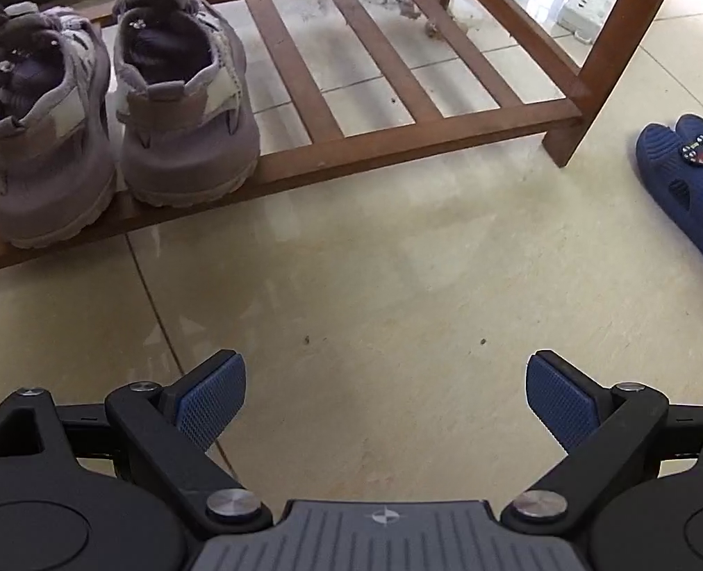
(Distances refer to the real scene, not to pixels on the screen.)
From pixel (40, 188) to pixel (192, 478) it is 21.3 cm.
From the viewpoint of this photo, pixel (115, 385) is 26.9 cm away.
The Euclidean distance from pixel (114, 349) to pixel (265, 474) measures 11.1 cm.
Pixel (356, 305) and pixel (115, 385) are 14.9 cm apart.
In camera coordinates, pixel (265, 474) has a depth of 25.9 cm.
